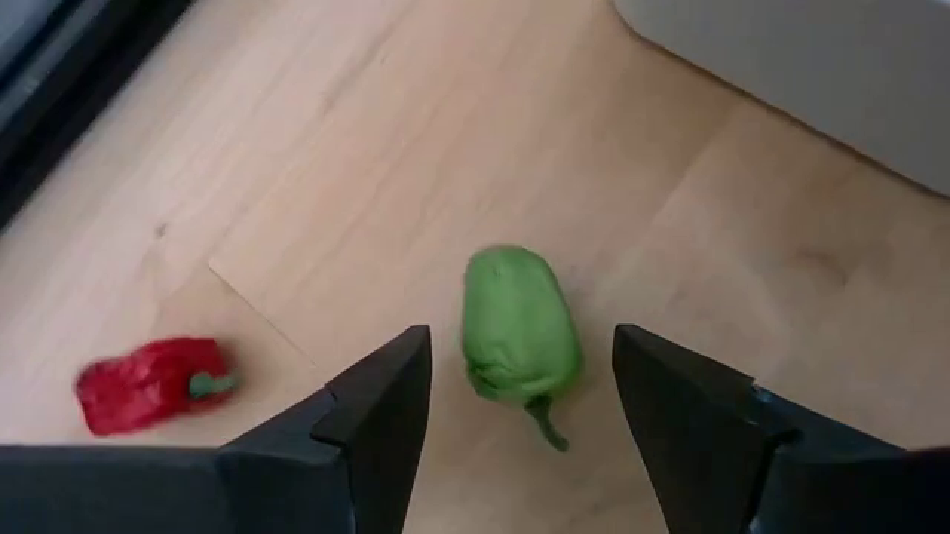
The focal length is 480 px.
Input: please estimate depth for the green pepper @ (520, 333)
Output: 4.0 in
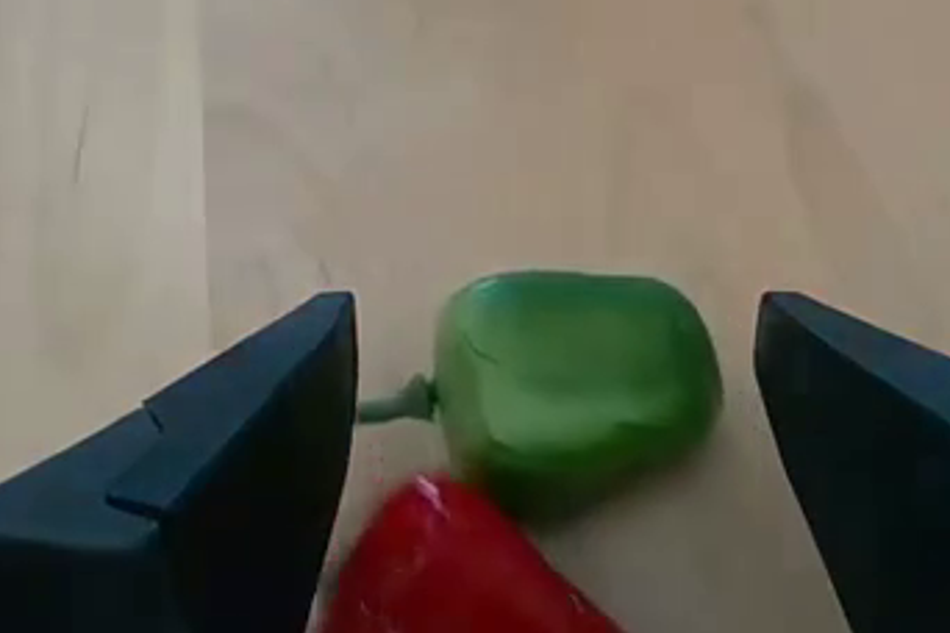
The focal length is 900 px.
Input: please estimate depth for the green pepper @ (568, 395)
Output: 4.0 in
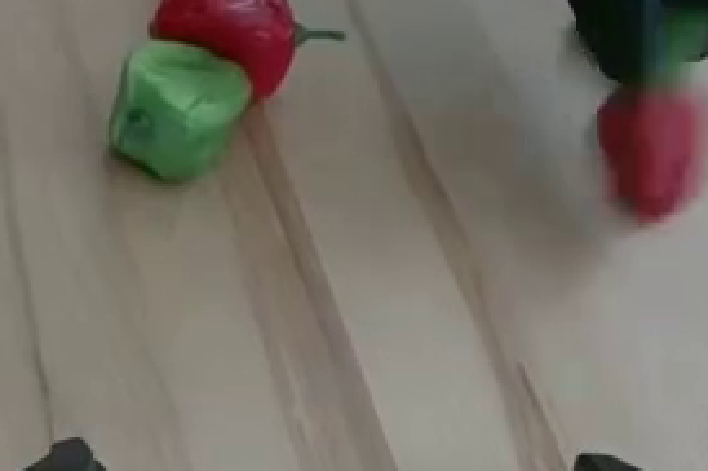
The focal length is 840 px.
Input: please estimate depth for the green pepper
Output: 7.5 in
